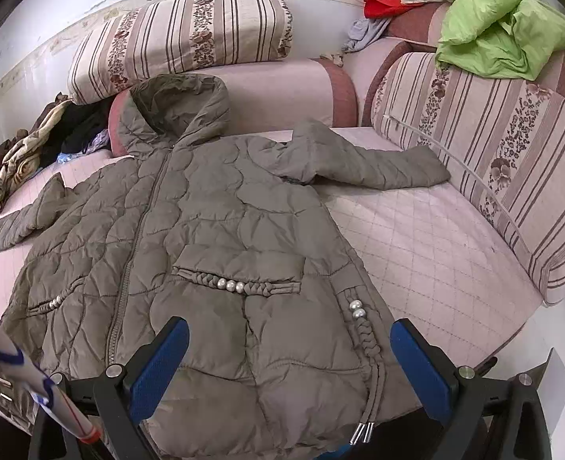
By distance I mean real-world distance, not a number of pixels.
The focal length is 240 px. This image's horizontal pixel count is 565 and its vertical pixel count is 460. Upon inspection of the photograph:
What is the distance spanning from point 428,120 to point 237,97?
1.806 ft

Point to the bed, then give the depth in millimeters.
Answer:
(424, 252), 323 millimeters

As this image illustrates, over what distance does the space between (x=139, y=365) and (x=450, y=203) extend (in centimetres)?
55.9

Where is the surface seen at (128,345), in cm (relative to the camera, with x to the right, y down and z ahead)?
(-14.7, 10.5, 17.6)

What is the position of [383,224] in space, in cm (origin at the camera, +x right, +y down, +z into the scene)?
(16.4, -1.1, 37.3)

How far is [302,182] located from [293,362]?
30.4cm

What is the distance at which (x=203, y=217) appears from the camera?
329 mm

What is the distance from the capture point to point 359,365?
17.5 centimetres

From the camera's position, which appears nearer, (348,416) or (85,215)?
(348,416)

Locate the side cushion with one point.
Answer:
(512, 141)

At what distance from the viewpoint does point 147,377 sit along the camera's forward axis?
0.061m

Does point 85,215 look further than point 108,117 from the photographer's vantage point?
No

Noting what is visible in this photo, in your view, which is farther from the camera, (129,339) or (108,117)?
(108,117)

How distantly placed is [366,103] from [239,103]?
436 mm

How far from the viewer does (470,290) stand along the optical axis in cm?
26.5

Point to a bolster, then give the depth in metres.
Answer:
(286, 94), 0.688 metres

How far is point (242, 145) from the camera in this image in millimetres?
538

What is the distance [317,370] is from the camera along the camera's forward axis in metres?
0.171

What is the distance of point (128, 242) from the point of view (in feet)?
0.968

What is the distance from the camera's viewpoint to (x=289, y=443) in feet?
0.452
